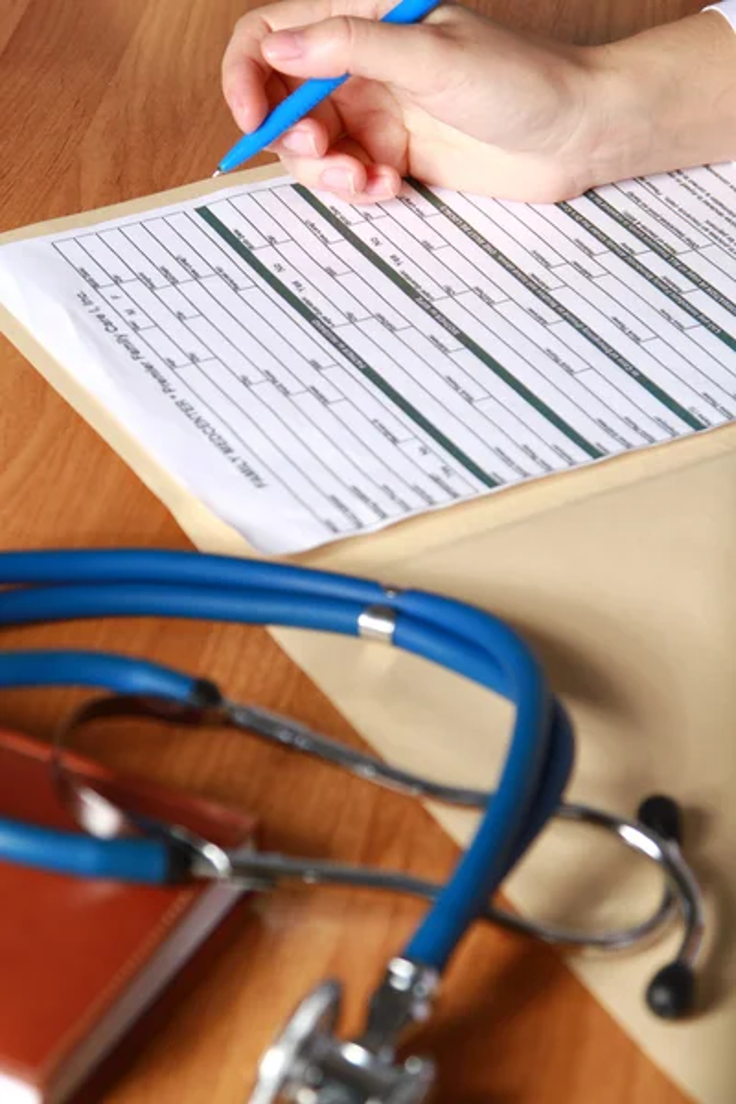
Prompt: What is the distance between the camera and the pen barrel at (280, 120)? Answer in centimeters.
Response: 82.1

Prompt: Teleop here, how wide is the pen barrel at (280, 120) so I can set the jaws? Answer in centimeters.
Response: 0.9

